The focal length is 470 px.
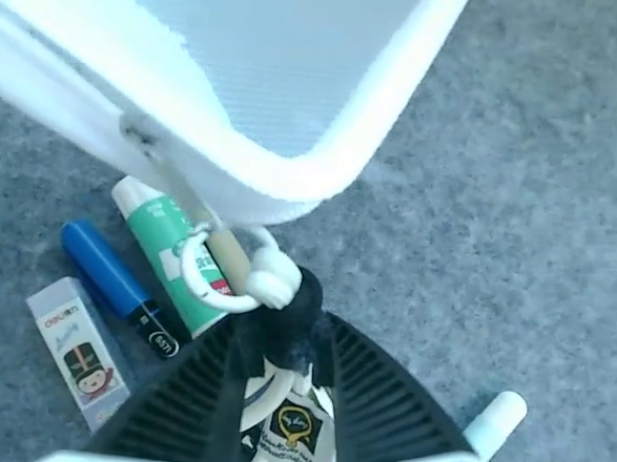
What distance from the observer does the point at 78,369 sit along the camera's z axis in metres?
0.159

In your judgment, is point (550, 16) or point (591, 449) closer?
point (591, 449)

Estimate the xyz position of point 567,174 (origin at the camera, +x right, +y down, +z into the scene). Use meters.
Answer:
(0.109, -0.024, 0.198)

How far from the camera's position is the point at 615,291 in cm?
18.9

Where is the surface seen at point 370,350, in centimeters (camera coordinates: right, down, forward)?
(1.4, 2.7, 10.5)

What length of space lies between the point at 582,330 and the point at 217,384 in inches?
6.05

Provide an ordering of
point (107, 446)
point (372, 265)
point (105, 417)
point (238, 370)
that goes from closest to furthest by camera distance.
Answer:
point (107, 446)
point (238, 370)
point (105, 417)
point (372, 265)

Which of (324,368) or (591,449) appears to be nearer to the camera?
(324,368)

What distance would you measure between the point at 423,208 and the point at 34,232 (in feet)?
0.492

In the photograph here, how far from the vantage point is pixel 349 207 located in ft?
0.620

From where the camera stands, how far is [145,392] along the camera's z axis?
9.0 cm

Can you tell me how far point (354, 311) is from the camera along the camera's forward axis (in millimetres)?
181

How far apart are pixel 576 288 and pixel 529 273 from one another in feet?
0.065

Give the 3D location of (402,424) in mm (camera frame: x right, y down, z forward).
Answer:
(17, 35, 86)

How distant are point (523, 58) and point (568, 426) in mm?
153

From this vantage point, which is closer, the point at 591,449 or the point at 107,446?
the point at 107,446

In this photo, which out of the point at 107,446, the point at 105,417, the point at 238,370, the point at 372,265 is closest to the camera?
the point at 107,446

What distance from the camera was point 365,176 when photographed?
0.192 m

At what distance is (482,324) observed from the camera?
18.3cm

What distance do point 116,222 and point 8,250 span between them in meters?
0.039

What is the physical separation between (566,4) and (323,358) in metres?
0.205

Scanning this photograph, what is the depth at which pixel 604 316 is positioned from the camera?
186mm

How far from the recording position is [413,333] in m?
0.180
